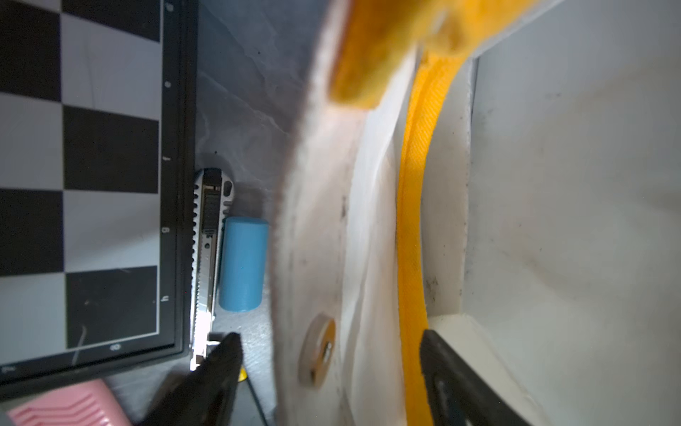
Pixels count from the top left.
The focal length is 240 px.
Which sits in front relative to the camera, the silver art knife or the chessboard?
the chessboard
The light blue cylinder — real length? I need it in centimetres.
6.0 cm
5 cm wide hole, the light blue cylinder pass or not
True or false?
true
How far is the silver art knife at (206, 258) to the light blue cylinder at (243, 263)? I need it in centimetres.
2.5 cm
